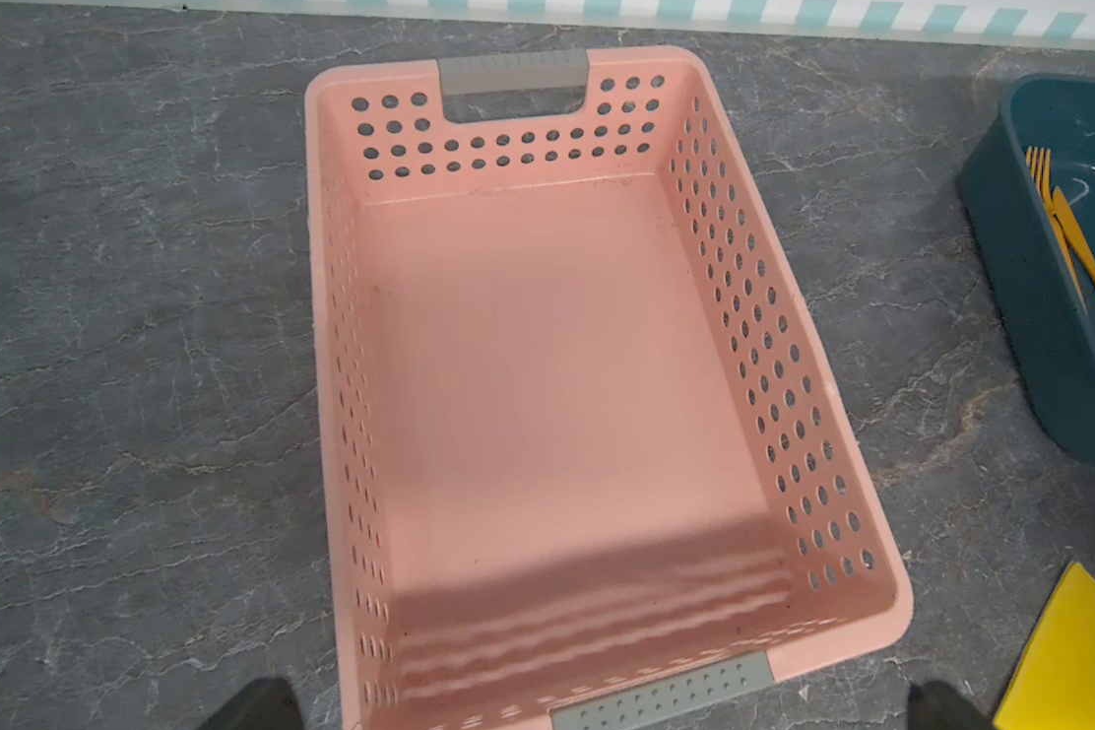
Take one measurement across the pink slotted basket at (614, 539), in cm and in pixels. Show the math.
Real size ≈ 29.9 cm
Edges: (578, 52), (632, 725)
Size in pixels = sqrt((632 - 578)^2 + (725 - 52)^2) = 675 px
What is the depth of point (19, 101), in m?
0.40
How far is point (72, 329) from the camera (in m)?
0.34
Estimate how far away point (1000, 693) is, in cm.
32.5
